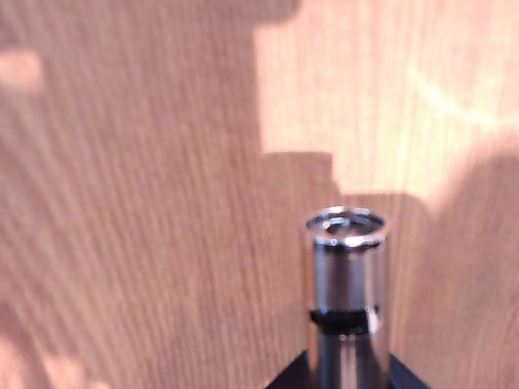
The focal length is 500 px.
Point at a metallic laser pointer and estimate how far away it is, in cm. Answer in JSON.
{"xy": [345, 238], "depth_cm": 8.1}
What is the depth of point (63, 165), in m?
0.127
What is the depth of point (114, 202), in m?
0.130
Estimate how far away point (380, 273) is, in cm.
8.4
